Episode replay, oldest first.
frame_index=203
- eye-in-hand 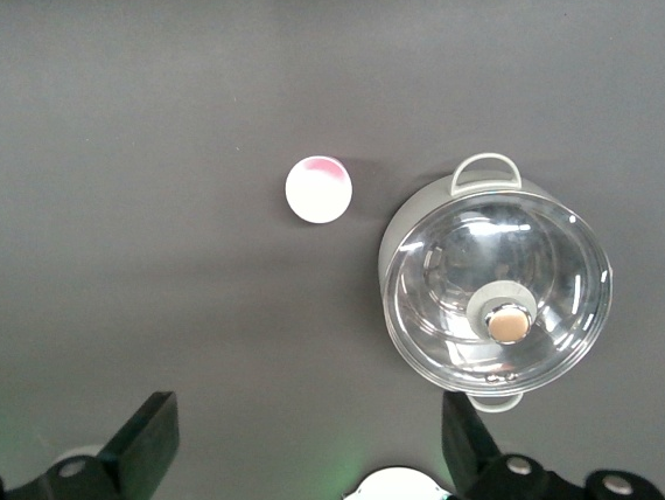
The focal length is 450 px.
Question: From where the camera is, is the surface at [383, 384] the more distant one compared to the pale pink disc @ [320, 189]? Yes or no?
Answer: Yes

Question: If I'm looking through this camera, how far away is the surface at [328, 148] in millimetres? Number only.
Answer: 581

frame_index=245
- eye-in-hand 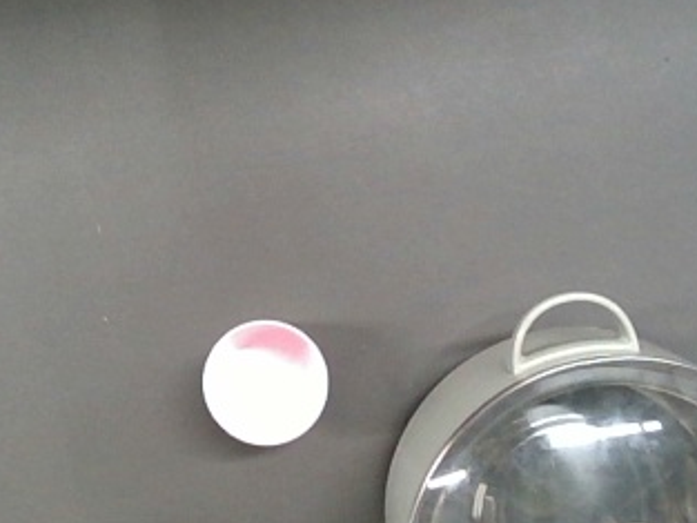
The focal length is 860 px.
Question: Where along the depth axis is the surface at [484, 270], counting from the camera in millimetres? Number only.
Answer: 604

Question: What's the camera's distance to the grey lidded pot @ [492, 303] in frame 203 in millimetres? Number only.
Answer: 438

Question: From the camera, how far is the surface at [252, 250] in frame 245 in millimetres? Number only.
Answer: 598

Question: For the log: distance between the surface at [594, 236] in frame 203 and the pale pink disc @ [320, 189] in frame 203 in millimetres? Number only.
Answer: 296

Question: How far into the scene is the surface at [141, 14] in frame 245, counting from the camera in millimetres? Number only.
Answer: 592

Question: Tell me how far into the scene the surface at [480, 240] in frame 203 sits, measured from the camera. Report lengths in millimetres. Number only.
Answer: 567

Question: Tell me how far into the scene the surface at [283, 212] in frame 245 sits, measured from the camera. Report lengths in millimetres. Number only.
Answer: 598

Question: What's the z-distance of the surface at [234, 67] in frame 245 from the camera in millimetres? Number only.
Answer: 595

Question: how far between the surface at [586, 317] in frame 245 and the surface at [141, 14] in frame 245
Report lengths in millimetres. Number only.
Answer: 368

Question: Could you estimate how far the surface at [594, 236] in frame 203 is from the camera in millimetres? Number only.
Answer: 457

